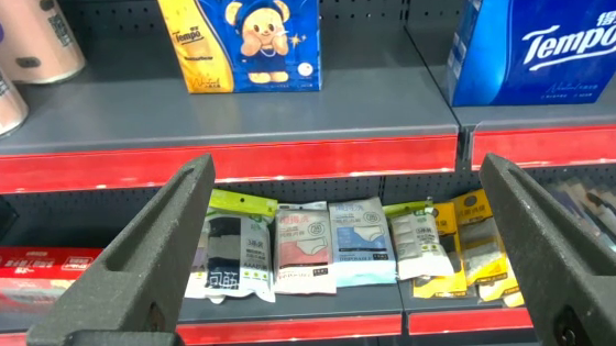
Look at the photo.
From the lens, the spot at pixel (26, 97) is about 45.6 cm away.
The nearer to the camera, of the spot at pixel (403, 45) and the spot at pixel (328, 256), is the spot at pixel (403, 45).
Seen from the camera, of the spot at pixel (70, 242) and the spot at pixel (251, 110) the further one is the spot at pixel (70, 242).
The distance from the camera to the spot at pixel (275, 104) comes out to 42.0 cm.
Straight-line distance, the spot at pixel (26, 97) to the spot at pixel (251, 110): 29.4 cm.
